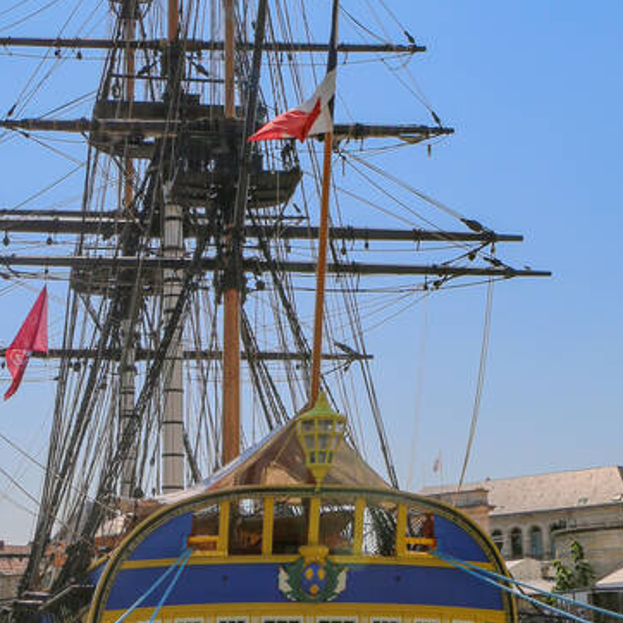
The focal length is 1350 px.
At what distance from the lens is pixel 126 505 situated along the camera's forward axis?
1645 centimetres

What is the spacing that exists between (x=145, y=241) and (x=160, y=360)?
4.49 m

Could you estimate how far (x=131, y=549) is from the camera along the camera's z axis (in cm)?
1436

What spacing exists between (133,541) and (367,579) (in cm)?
253

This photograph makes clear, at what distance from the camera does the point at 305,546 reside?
14.5 m

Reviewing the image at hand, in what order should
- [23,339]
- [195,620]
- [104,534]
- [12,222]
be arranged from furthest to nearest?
1. [12,222]
2. [23,339]
3. [104,534]
4. [195,620]

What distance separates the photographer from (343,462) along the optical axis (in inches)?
595

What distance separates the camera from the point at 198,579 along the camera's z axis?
14320mm

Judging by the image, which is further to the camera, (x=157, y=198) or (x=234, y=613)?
(x=157, y=198)

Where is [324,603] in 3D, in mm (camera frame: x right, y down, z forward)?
(131, 3058, 14451)

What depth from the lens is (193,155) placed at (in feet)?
92.7

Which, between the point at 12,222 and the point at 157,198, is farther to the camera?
the point at 12,222

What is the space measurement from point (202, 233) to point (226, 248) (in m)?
1.99

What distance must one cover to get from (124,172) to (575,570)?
27.8 meters

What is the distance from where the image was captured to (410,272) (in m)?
33.8

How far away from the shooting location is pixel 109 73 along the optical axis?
1208 inches

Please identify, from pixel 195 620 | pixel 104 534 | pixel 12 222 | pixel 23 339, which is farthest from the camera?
pixel 12 222

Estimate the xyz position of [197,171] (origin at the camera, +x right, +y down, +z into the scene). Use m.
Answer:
(-2.34, -2.87, 27.41)

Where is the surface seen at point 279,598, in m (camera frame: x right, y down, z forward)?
(-0.34, 2.99, 14.37)

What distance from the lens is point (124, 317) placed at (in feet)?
106

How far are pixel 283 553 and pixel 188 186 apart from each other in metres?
13.7

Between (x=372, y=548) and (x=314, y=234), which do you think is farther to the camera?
(x=314, y=234)

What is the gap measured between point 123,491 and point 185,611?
14417 millimetres
